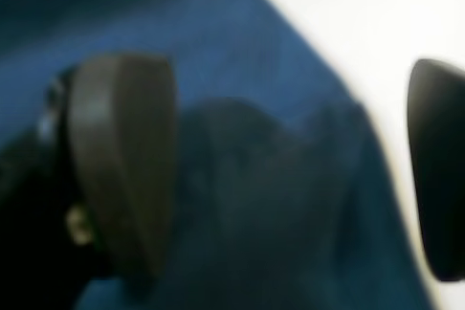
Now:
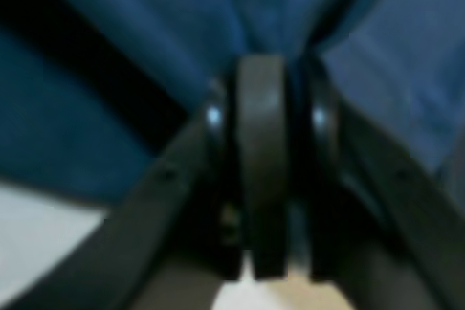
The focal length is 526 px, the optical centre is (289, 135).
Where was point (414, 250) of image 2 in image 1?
on the gripper
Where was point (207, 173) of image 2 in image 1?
on the gripper
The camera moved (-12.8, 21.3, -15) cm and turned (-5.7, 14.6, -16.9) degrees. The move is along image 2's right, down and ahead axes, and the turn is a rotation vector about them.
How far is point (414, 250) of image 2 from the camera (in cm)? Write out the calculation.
Same point in image 1: it moves with the camera, so can't triangulate
Depth: about 6.8 cm
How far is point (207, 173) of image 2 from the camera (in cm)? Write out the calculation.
Same point in image 1: it moves with the camera, so can't triangulate
Depth: about 8.9 cm
